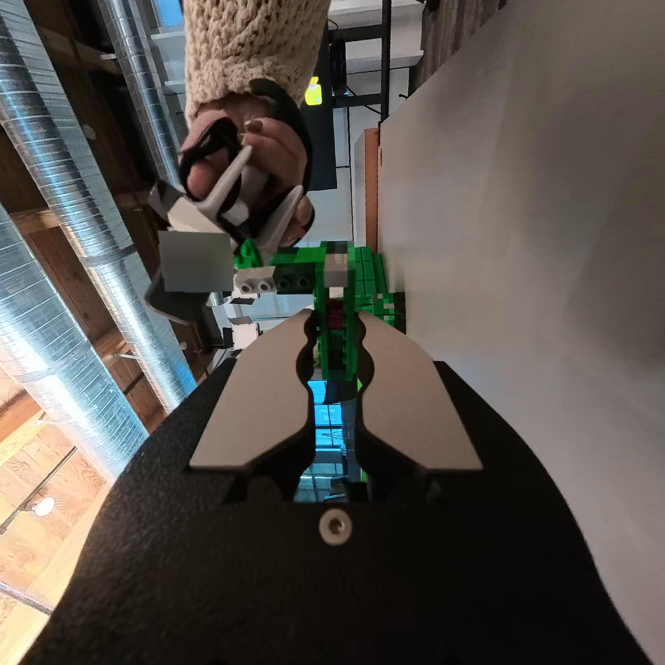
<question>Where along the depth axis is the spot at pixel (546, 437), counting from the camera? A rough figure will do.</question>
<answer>around 0.12 meters</answer>
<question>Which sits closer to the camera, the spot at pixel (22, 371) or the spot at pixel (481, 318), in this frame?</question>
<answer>the spot at pixel (481, 318)</answer>
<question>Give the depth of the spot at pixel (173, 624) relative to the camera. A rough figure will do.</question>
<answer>around 0.04 meters</answer>
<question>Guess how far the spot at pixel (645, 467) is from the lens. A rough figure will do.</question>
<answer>around 0.08 meters</answer>
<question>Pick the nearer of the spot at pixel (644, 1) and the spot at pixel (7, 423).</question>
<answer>the spot at pixel (644, 1)</answer>
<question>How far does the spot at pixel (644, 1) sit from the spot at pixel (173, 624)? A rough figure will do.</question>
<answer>around 0.17 meters</answer>
